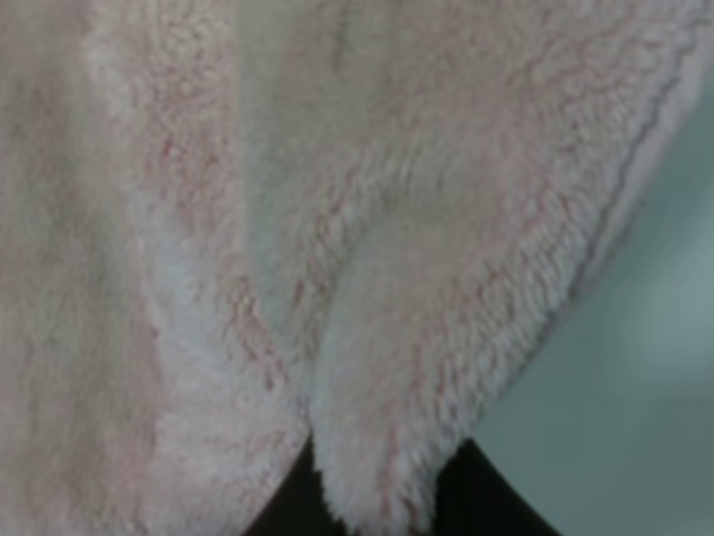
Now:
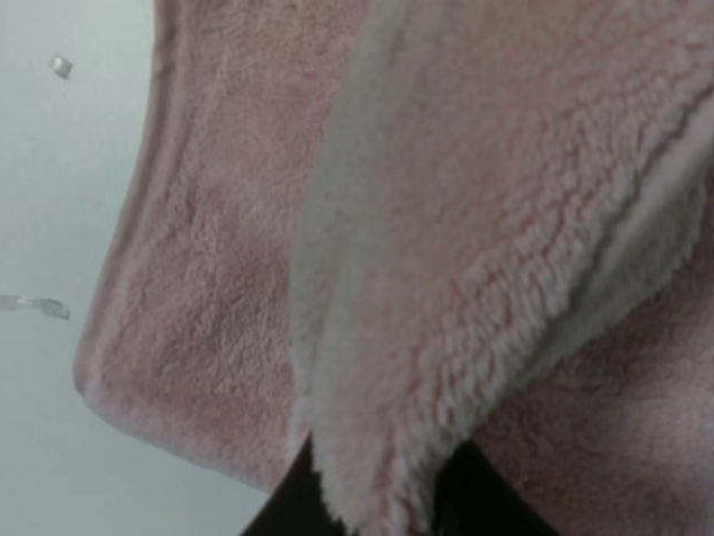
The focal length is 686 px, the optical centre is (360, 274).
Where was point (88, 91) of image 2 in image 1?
out of view
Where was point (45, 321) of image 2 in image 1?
out of view
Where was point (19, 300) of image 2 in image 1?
out of view
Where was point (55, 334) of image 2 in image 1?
out of view
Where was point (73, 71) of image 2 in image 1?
out of view
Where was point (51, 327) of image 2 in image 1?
out of view
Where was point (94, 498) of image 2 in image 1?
out of view
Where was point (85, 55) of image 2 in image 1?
out of view
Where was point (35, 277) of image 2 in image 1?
out of view
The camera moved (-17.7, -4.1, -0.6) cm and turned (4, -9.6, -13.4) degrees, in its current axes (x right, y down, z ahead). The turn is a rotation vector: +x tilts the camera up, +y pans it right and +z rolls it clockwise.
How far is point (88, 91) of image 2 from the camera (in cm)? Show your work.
In image 1: out of view, so can't triangulate
Estimated depth ≈ 20.9 cm
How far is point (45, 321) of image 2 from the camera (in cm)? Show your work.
In image 1: out of view, so can't triangulate
Estimated depth ≈ 22.3 cm
